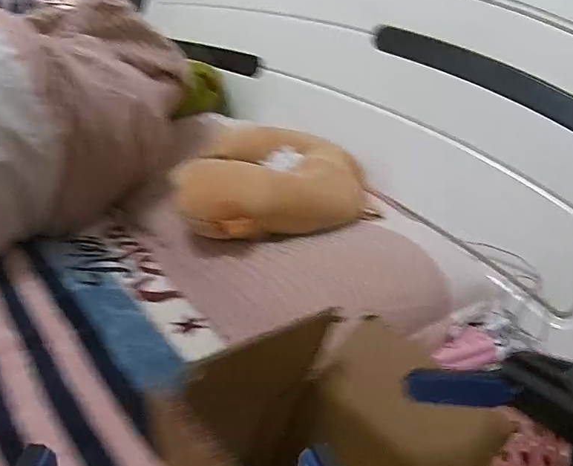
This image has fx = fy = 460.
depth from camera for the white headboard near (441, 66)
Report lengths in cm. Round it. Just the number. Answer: 76
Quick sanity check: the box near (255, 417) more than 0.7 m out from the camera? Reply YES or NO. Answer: NO
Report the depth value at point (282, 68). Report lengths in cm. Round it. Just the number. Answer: 100
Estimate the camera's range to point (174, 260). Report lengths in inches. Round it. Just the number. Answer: 24
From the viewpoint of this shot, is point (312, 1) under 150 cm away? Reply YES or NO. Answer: YES
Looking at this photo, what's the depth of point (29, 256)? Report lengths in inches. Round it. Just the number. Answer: 23
